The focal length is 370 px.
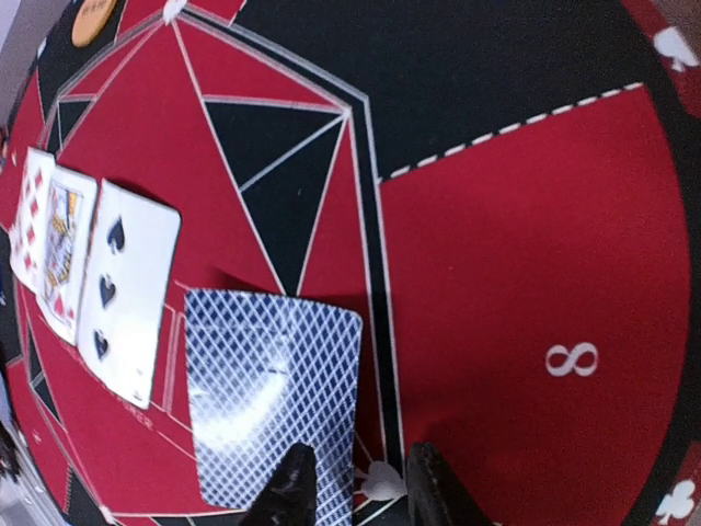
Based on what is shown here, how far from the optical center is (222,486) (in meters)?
0.108

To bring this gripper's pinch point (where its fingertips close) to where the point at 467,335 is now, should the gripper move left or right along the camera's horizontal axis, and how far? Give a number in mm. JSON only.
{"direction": "right", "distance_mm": 26}

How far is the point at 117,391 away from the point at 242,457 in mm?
72

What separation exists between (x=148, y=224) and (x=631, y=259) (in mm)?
153

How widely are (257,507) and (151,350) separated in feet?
0.296

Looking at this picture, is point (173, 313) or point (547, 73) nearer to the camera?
point (547, 73)

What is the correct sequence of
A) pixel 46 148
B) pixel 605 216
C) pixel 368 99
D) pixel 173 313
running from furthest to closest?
pixel 46 148
pixel 173 313
pixel 368 99
pixel 605 216

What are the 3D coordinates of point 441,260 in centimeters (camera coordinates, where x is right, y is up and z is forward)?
(2.1, 0.0, 9.1)

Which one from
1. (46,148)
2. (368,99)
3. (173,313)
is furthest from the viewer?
(46,148)

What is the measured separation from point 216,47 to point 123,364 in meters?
0.131

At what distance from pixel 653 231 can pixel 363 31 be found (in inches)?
3.82

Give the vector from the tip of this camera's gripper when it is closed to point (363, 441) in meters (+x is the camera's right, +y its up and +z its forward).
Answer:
(0.000, 0.002, 0.007)

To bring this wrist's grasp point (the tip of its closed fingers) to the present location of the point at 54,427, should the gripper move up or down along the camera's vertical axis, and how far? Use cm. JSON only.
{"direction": "down", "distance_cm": 6.0}

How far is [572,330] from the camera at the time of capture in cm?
7.9

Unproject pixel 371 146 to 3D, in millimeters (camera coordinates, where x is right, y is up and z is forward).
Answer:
(4, 30, 97)

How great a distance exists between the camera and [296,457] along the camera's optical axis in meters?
0.082

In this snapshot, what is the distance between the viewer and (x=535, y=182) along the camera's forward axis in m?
0.082

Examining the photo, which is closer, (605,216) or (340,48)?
(605,216)

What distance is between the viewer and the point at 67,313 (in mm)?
151

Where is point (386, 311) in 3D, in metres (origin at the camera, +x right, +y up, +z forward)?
(0.008, -0.013, 0.096)

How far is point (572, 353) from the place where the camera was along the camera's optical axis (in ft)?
0.260

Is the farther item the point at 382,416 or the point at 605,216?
the point at 382,416

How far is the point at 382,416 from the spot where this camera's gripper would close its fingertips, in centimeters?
1.4

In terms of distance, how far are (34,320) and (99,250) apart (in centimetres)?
11.8

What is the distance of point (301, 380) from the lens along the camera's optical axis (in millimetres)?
101

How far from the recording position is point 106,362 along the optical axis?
132 mm

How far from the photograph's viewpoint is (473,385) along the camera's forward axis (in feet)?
0.289
